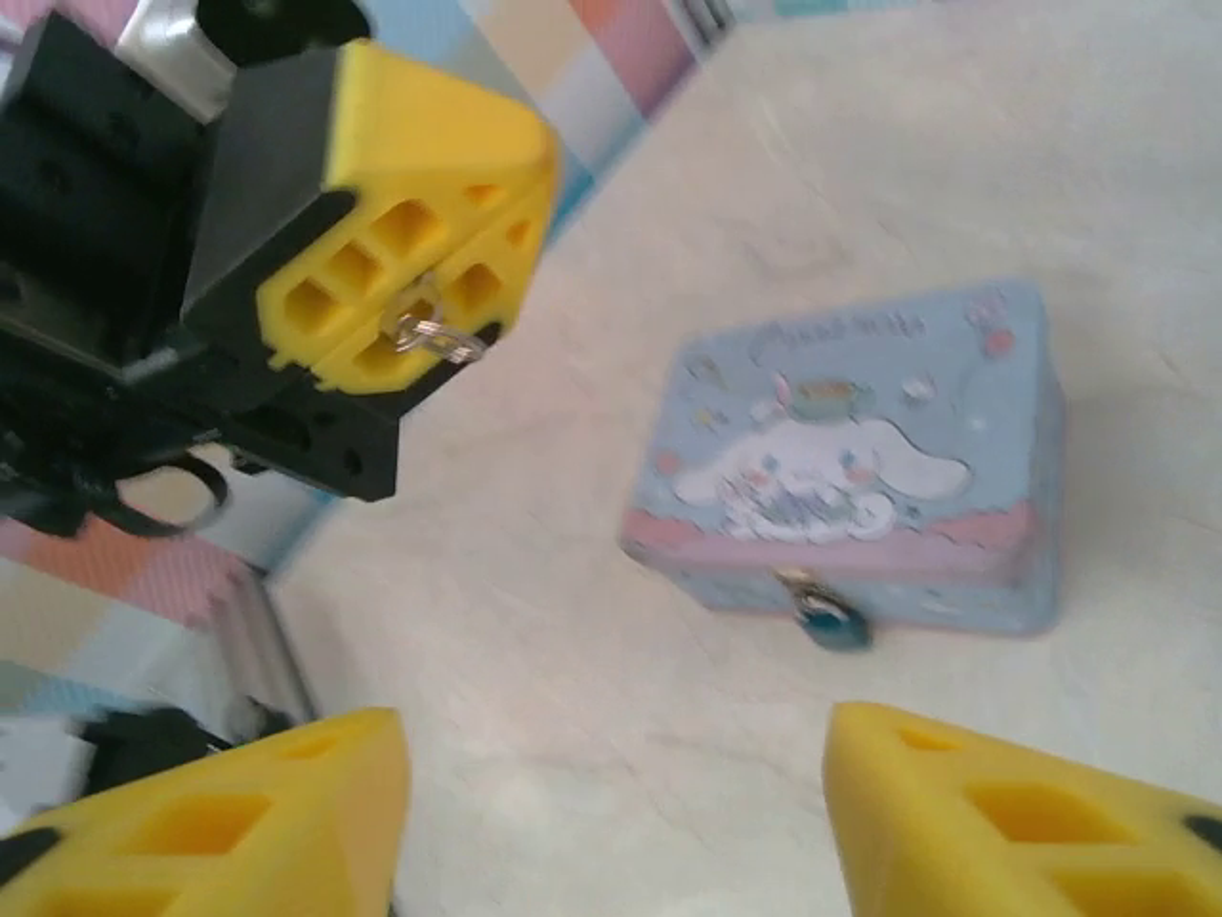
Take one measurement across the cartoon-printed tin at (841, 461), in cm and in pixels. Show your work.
Real size ≈ 15.2 cm
Opposite edges: (829, 313), (856, 646)
Size in pixels = √((856 - 829)² + (646 - 313)²) = 334 px
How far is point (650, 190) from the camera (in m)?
0.66
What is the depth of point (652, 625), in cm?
41.5
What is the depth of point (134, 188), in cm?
14.9
